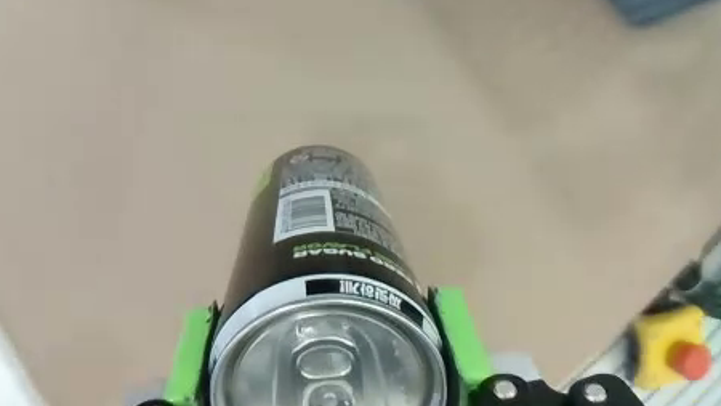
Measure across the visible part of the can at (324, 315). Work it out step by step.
True size ≈ 4.5 cm
Edges: (221, 315), (430, 315)
Size in the image = 430 - 221 = 209 px
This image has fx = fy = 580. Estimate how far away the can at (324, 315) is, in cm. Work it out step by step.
Depth = focal length · true size / size in the image = 580 · 4.5 / 209 = 12.5 cm
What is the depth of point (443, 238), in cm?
42.7
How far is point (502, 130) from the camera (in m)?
0.433
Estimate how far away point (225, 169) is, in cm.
43.2
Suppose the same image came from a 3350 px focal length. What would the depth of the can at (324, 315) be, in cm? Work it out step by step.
Depth = focal length · true size / size in the image = 3350 · 4.5 / 209 = 72.1 cm
